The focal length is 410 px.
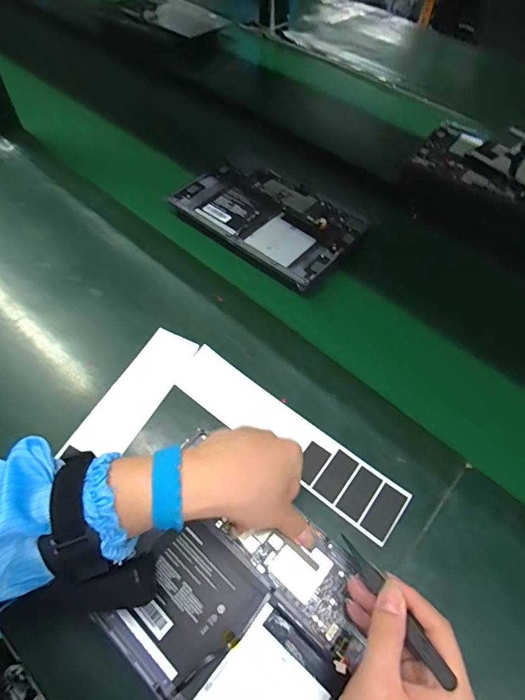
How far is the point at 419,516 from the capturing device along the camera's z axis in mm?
384

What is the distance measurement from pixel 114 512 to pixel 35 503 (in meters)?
0.051

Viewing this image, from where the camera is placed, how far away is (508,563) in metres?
0.366

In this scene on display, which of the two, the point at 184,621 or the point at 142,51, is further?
the point at 142,51

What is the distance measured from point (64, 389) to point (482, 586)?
45.2cm

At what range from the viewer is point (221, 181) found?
0.638 metres

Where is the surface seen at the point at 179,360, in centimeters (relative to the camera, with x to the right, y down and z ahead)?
(-9.5, 1.2, 46.8)

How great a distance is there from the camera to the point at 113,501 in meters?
0.259

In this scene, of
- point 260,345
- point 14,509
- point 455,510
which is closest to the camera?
point 14,509

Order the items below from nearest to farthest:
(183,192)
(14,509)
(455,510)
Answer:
(14,509) → (455,510) → (183,192)

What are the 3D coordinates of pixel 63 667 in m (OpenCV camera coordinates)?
(-0.159, 0.254, 0.327)

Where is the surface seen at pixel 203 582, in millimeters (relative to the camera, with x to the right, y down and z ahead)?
(-48, 190, 335)

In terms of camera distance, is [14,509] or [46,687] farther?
[46,687]

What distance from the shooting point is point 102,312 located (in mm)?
508

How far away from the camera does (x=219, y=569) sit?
1.118 feet

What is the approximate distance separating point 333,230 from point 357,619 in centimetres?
45.9

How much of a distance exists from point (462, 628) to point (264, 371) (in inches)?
11.59

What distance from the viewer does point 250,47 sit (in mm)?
975

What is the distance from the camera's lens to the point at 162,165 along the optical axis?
0.675 metres

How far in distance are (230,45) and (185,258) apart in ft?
2.347

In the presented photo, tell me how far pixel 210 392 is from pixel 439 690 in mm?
308

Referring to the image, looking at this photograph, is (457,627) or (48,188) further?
(48,188)

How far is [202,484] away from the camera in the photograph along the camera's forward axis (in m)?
0.277
